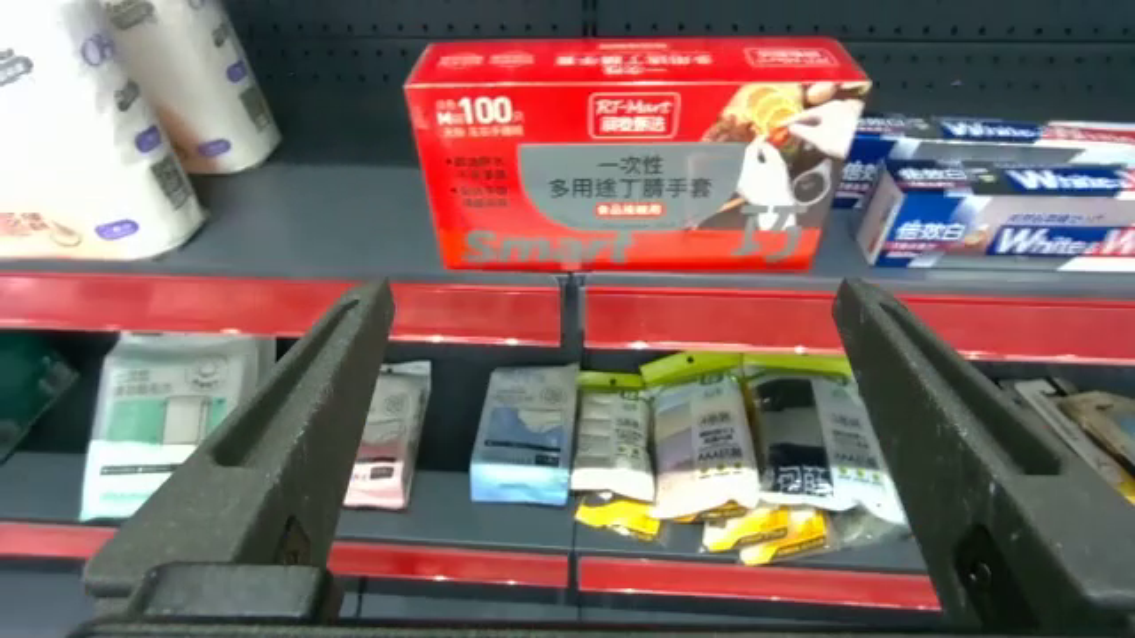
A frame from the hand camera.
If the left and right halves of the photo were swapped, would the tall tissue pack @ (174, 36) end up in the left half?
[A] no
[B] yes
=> [A] no
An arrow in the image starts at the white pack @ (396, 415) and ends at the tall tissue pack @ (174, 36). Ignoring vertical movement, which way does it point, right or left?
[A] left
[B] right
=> [A] left
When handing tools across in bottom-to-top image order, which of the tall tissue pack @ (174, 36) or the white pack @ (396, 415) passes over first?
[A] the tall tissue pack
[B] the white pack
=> [B] the white pack
